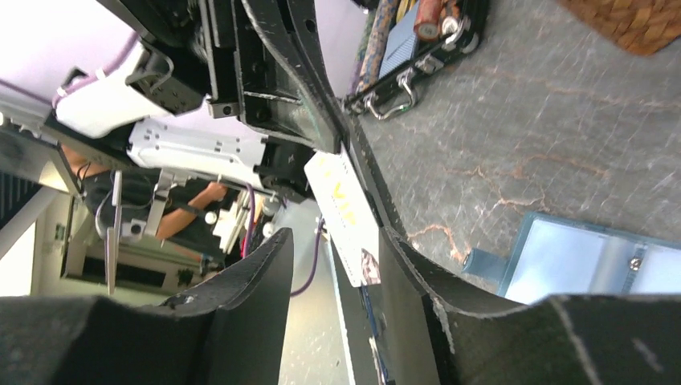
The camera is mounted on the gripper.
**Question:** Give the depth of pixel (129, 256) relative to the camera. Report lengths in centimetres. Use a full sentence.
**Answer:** From where the picture was taken, pixel (129, 256) is about 605.1 centimetres away.

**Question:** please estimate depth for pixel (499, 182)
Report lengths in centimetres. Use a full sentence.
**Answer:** Measured from the camera, pixel (499, 182) is 30.0 centimetres away.

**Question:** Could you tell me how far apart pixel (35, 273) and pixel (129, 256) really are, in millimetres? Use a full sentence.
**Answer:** The distance from pixel (35, 273) to pixel (129, 256) is 1255 millimetres.

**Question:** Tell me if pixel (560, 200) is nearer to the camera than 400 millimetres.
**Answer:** yes

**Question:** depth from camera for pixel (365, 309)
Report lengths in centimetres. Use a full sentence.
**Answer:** The distance from the camera to pixel (365, 309) is 41.8 centimetres.

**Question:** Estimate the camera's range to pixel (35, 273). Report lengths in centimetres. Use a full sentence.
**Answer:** Looking through the camera, pixel (35, 273) is about 516.0 centimetres away.

